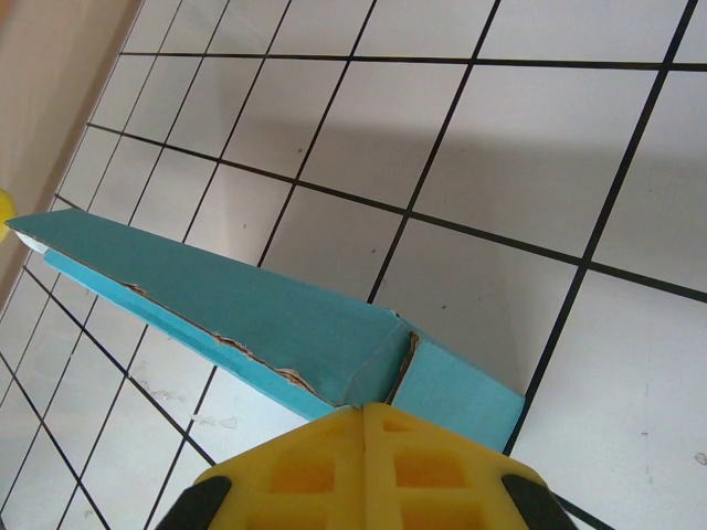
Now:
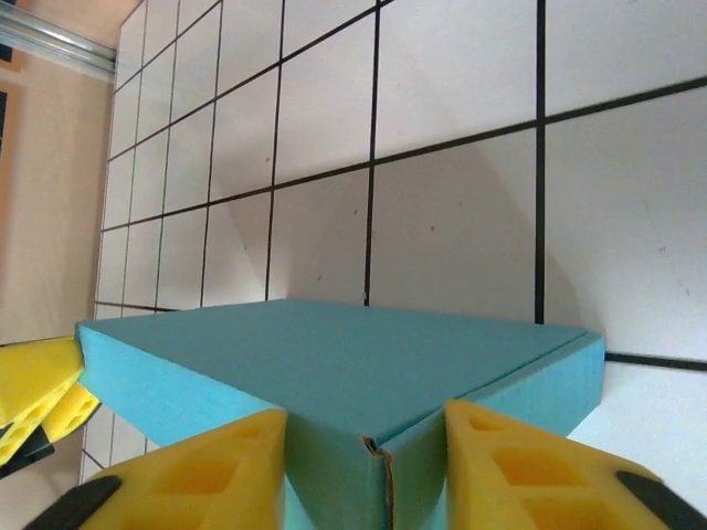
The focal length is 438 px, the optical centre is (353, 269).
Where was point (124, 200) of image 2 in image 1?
[126, 104]
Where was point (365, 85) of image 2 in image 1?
[431, 132]
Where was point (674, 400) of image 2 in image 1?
out of view
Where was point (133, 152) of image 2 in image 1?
[152, 60]
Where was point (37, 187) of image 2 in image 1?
[28, 45]
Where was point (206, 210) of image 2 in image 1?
[215, 165]
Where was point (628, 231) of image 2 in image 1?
[625, 403]
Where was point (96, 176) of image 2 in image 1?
[99, 59]
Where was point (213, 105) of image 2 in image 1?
[262, 61]
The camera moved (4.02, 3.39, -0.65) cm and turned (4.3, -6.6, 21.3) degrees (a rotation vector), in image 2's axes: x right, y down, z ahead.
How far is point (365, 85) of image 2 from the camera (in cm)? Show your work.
Match in image 1: (431, 132)
Lens distortion: small
Without the rotation = (431, 132) rotated by (-4.3, 6.6, -21.3) degrees = (431, 136)
Shift in x = 431 - 365 = 66 px
Pixels from centre = 431 - 353 = 78 px
Depth = (focal length * move right - pixels from centre * move ahead) / shift = (438 * 4.02 - 78 * (-0.65)) / 66 = (1760.76 - (-50.7)) / 66 = 1811.46 / 66 = 27.4 cm
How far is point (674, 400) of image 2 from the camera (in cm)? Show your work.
Match in image 1: out of view, so can't triangulate
Depth by eye ≈ 15.2 cm
